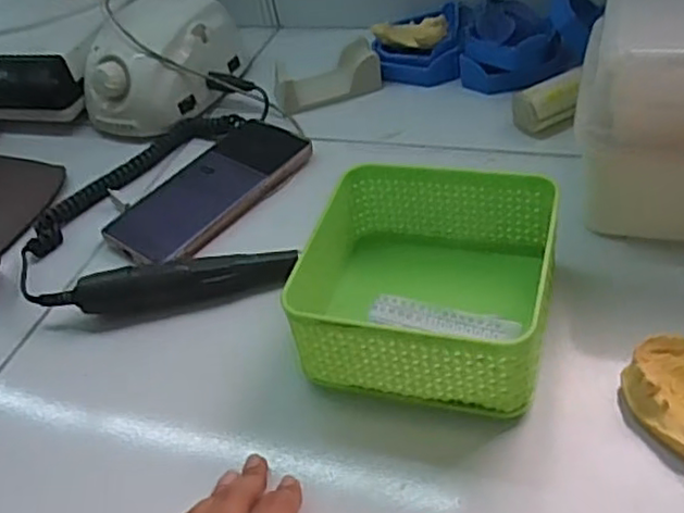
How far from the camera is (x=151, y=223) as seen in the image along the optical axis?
1.734 feet

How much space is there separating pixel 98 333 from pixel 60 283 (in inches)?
2.25

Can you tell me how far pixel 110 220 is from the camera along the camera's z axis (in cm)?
54.4

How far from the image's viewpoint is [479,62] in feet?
1.916

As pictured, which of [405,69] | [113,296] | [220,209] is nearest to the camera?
[113,296]

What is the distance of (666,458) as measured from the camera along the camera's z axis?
0.344m

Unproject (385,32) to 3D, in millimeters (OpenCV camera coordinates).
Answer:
(38, -195, 624)

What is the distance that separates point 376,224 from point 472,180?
7.2 cm

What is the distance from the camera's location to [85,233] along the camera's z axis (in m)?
0.539

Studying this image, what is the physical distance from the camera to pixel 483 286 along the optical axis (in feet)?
1.599

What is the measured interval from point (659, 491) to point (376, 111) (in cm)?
37.1

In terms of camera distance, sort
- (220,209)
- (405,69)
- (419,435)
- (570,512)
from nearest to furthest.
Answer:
1. (570,512)
2. (419,435)
3. (220,209)
4. (405,69)

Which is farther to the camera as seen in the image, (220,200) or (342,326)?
(220,200)

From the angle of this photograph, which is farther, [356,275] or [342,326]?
[356,275]

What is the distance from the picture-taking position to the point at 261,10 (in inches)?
28.51

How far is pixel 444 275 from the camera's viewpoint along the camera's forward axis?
1.609 ft

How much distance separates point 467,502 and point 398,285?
0.572 ft

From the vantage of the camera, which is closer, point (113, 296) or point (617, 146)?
point (617, 146)

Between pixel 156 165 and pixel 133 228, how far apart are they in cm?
8.2

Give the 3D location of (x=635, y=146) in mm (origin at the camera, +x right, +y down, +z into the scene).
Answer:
(166, -62, 407)

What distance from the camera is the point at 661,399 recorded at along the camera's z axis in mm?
347

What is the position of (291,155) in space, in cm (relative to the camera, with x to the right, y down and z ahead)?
(-3.9, -7.8, 55.9)

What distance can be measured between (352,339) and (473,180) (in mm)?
134
